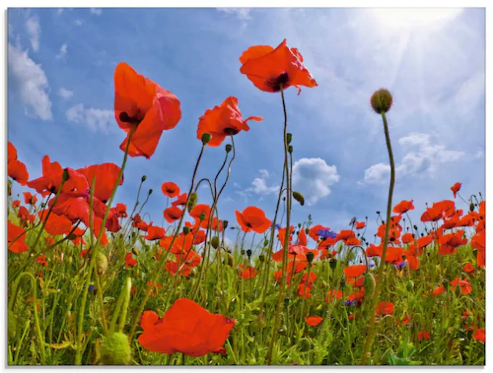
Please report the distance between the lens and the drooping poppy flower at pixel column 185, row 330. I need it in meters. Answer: I'd estimate 0.513 m.
